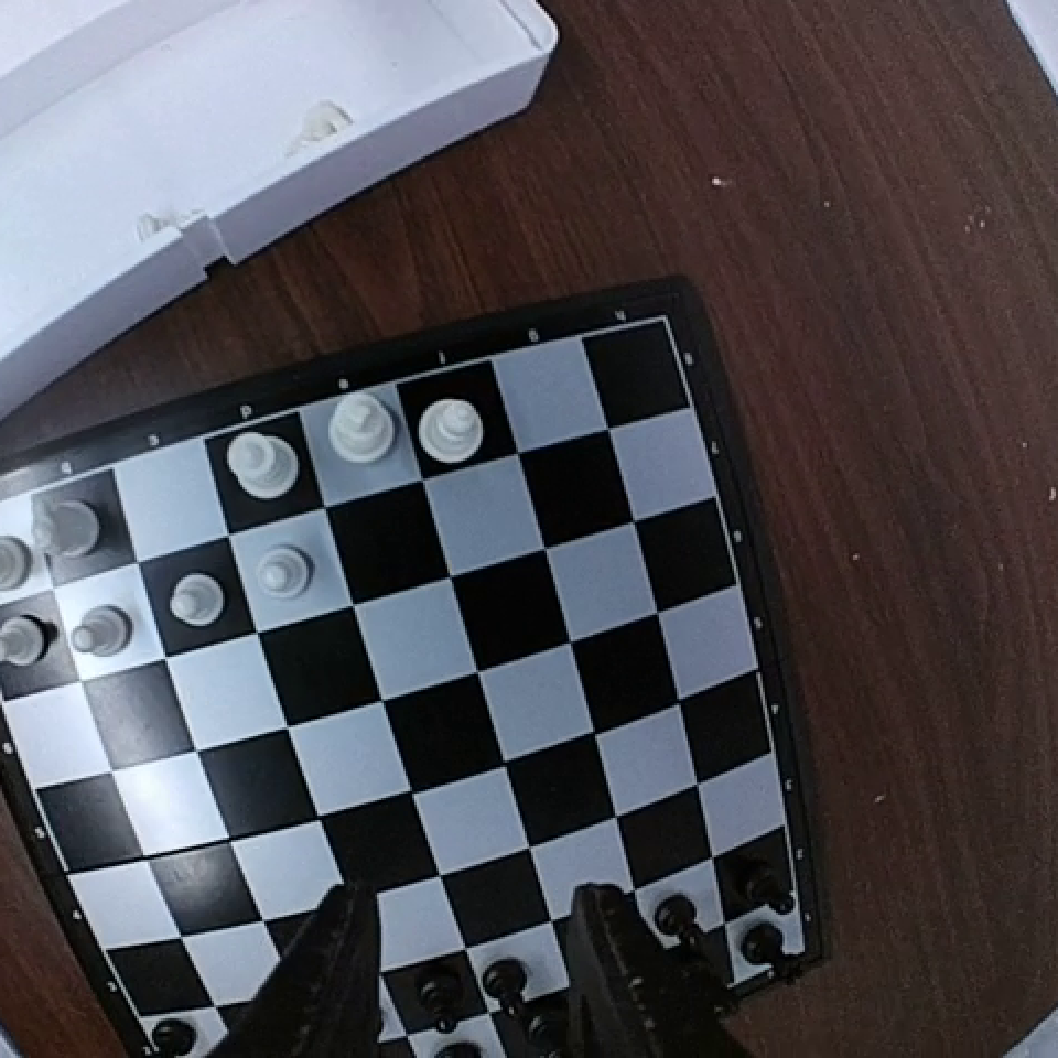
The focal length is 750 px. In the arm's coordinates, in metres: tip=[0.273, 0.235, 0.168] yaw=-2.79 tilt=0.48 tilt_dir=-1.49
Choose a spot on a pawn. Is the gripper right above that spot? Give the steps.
Pawn: at (106, 629)
Where the gripper would land: (411, 719)
Error right in the image ≈ -0.095 m
Error up in the image ≈ 0.029 m
Image right, in the arm's axes = (cos(yaw), sin(yaw)) = (cos(-2.79), sin(-2.79)) = (-0.939, -0.344)
Image up, in the arm's axes = (-sin(yaw), cos(yaw)) = (0.344, -0.939)
Move = error right · image right + error up · image up = -0.095 · (-0.939, -0.344) + 0.029 · (0.344, -0.939) = (0.099, 0.005) m
Goal = tip + move = (0.273, 0.235) + (0.099, 0.005) = (0.372, 0.240) m
Length of the move = √(0.099² + 0.005²) = 0.099 m
Lined up (within 0.02 m)? 0.099 ≥ 0.02, so no
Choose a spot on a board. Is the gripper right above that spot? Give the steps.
Board: at (519, 699)
Where the gripper would land: (411, 719)
Error right in the image ≈ 0.035 m
Error up in the image ≈ 0.005 m
Image right, in the arm's axes = (cos(yaw), sin(yaw)) = (cos(-2.79), sin(-2.79)) = (-0.939, -0.344)
Image up, in the arm's axes = (-sin(yaw), cos(yaw)) = (0.344, -0.939)
Move = error right · image right + error up · image up = 0.035 · (-0.939, -0.344) + 0.005 · (0.344, -0.939) = (-0.031, -0.017) m
Goal = tip + move = (0.273, 0.235) + (-0.031, -0.017) = (0.242, 0.218) m
Length of the move = √((-0.031)² + (-0.017)²) = 0.035 m
Lined up (within 0.02 m)? 0.035 ≥ 0.02, so no
